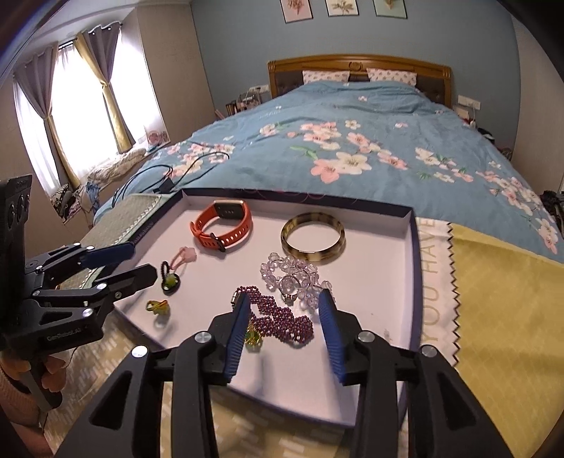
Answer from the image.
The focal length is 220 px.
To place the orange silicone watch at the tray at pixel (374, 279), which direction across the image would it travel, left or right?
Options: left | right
right
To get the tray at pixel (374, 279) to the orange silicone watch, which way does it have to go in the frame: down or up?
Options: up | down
up
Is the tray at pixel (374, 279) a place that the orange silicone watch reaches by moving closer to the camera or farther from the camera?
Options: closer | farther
closer
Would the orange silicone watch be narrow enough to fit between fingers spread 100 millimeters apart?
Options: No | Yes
Yes
